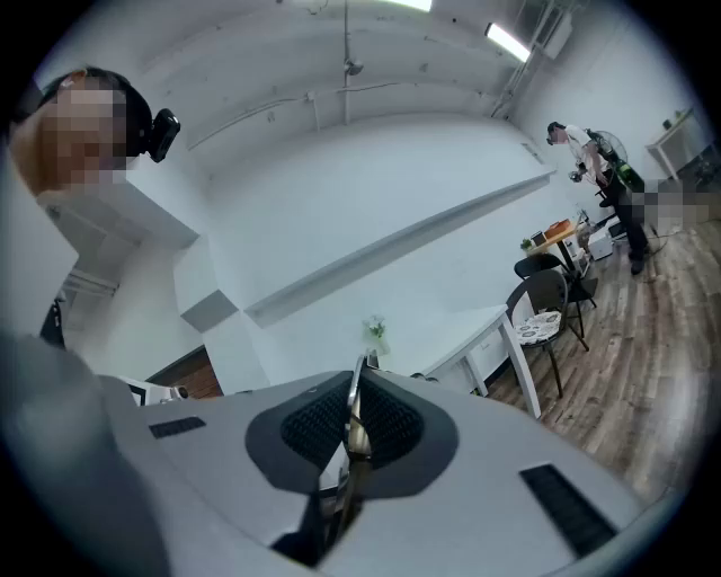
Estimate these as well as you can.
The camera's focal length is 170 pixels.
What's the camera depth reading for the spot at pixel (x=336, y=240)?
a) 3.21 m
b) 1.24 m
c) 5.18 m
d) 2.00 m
b

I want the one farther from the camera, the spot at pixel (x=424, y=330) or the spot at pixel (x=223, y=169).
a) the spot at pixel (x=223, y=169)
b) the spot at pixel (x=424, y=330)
a

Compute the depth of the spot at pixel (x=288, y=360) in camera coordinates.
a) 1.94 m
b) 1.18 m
b

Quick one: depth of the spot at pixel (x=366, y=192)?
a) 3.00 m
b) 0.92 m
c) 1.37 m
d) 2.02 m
c

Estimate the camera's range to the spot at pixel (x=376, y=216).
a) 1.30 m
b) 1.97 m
a

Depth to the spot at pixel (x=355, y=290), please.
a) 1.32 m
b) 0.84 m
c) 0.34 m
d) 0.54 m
a

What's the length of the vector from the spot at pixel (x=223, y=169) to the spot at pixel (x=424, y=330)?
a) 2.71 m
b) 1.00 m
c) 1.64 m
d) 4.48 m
a

